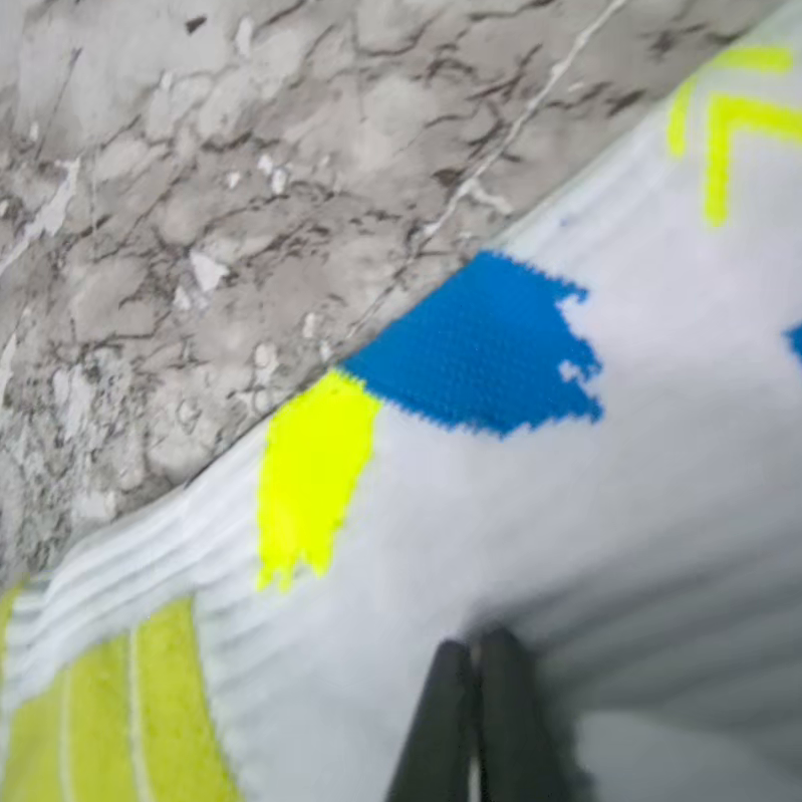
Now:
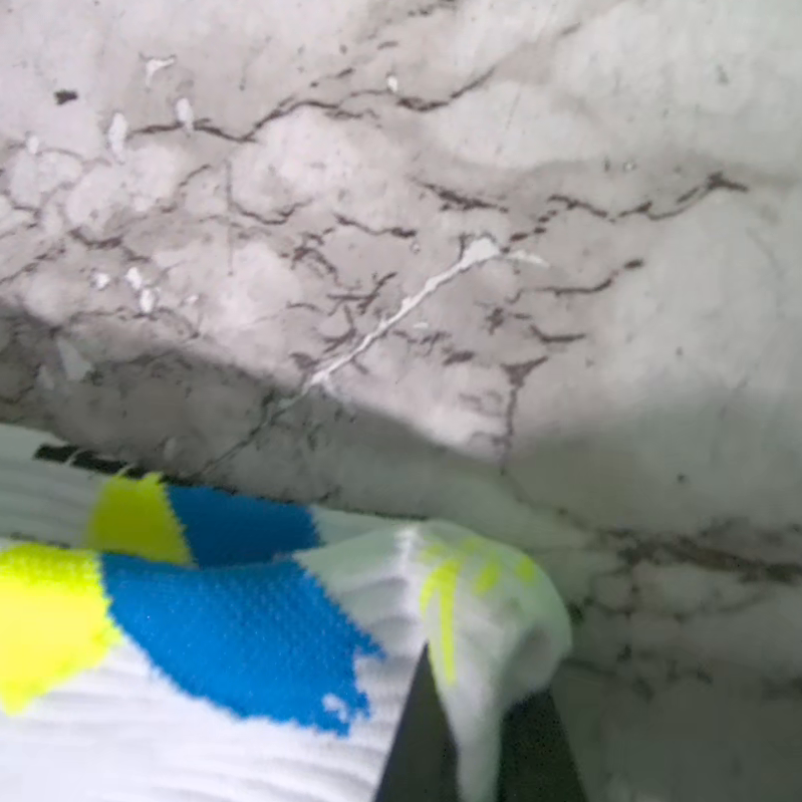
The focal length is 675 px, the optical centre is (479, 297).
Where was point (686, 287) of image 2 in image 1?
out of view
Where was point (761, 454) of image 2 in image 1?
out of view
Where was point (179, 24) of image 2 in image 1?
out of view
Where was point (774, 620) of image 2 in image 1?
out of view
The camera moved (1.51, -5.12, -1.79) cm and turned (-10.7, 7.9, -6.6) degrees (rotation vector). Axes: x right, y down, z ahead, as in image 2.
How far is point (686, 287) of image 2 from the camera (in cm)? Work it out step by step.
In image 1: out of view, so can't triangulate
Depth ≈ 9.7 cm
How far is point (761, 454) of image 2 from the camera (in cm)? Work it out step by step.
In image 1: out of view, so can't triangulate
Depth ≈ 9.3 cm
